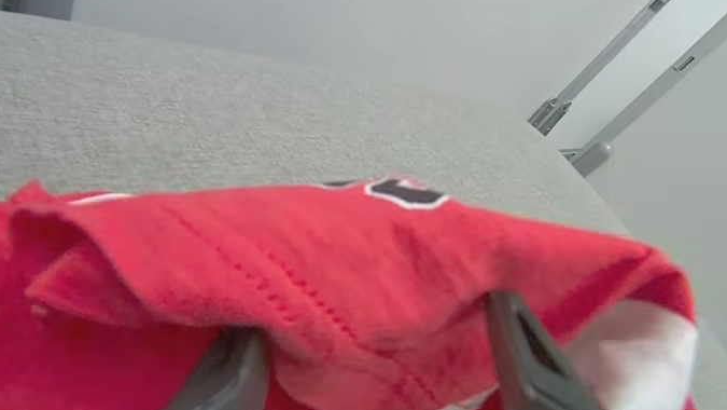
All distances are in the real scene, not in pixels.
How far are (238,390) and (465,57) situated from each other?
0.90 meters

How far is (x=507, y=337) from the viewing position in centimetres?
8.9

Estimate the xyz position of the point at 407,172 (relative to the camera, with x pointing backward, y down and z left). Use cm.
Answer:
(-33.7, -2.0, -2.8)

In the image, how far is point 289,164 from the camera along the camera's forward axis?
0.27 metres

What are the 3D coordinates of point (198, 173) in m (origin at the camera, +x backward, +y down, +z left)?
(-0.229, -0.013, 0.070)

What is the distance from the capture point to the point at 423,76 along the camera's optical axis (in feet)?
2.95

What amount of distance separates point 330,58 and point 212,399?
731 mm

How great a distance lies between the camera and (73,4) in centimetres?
53.1

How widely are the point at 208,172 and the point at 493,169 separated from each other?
0.26 m

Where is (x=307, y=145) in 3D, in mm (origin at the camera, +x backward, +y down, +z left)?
(-294, -32, 31)

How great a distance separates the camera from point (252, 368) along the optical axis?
0.09m

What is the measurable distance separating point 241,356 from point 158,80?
0.21 meters

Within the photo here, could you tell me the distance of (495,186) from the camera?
40.8cm

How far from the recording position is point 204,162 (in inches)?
9.31

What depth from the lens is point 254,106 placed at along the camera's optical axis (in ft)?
0.96

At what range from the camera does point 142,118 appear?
0.24 metres
